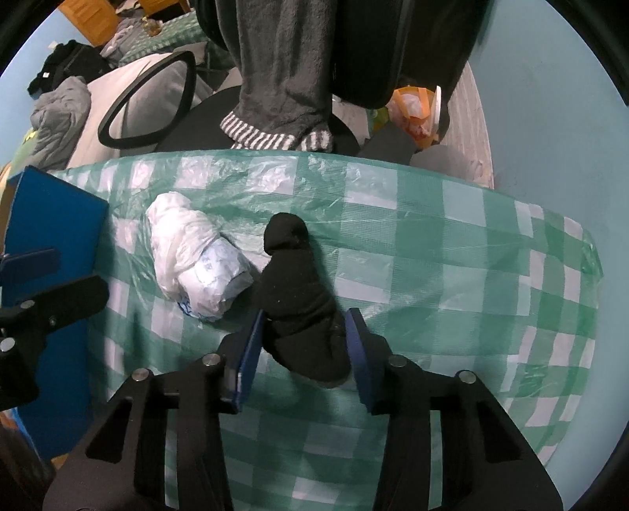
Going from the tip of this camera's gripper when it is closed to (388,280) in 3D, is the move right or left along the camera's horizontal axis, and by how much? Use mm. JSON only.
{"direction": "right", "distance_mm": 51}

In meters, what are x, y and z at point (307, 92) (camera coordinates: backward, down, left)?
(-0.339, -0.269, -0.005)

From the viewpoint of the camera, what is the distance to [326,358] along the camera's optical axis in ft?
0.40

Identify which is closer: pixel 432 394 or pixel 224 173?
pixel 432 394

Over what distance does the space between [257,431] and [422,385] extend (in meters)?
0.13

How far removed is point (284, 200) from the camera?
0.16m

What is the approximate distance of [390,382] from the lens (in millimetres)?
69

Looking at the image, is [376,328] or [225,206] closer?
[376,328]

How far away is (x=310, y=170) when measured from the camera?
0.530 ft

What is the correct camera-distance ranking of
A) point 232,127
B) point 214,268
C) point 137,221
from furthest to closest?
point 232,127, point 137,221, point 214,268

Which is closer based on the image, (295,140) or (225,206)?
(225,206)

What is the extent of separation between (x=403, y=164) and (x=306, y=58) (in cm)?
24.3

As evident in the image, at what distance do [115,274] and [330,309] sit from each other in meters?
0.20

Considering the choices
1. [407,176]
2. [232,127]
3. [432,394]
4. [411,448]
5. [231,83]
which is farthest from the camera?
[231,83]

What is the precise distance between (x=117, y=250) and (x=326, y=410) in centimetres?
22.2

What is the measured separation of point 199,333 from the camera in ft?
0.51

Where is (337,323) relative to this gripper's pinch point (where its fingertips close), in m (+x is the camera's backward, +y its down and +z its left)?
(-0.002, 0.002, -0.017)

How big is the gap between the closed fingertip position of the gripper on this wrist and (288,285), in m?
0.02

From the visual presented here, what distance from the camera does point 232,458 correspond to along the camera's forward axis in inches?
5.35

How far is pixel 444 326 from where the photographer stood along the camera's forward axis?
0.435 ft

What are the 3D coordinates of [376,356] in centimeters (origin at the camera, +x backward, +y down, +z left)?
(-8.1, 3.7, -2.6)

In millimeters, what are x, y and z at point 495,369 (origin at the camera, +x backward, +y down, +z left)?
(-119, 82, -137)

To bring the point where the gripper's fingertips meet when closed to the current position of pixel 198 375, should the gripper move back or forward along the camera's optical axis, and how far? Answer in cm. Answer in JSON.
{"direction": "back", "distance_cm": 6.2}

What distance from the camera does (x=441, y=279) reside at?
0.452 ft

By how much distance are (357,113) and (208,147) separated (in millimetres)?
685

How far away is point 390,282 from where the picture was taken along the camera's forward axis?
0.469 feet

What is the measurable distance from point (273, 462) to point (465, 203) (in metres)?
0.24
